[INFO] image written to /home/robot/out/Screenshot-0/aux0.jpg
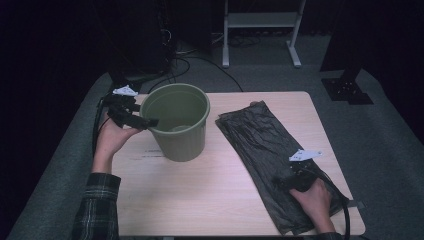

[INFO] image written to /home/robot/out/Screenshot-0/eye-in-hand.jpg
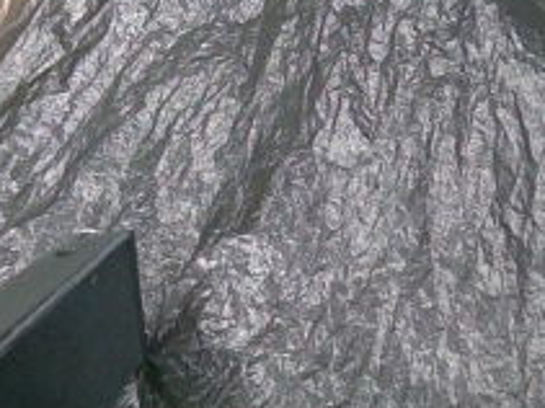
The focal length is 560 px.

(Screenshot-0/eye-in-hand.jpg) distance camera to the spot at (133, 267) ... 3.2 in.
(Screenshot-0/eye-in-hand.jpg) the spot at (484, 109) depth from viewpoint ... 4.4 in.
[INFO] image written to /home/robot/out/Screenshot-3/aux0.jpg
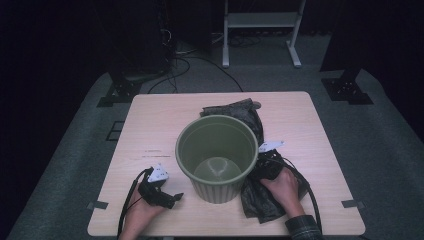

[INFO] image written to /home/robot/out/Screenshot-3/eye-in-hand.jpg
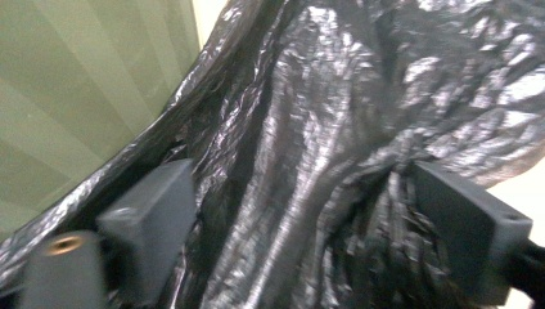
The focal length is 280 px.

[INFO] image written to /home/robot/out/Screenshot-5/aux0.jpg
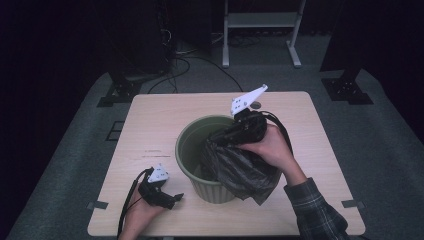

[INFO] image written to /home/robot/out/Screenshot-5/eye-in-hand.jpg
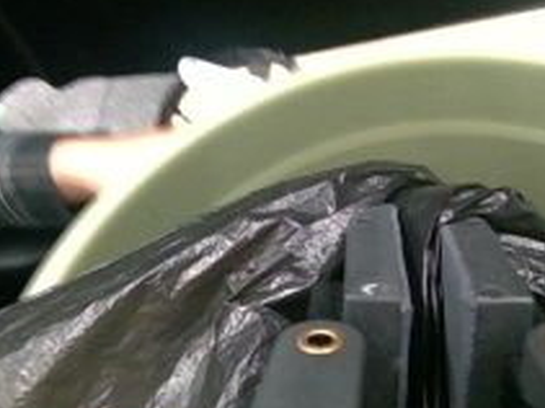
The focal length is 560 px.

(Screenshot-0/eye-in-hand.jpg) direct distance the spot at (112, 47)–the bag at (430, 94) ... 2.8 in.
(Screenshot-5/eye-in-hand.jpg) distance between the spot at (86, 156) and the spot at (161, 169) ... 9.0 in.
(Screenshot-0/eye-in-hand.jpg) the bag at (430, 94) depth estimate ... 4.6 in.
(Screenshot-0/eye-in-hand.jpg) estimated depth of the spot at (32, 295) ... 2.5 in.
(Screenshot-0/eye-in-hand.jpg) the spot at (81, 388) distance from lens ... 2.7 in.
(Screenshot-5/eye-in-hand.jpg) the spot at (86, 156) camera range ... 15.4 in.
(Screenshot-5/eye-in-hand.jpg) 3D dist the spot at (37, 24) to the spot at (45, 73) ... 4.9 in.
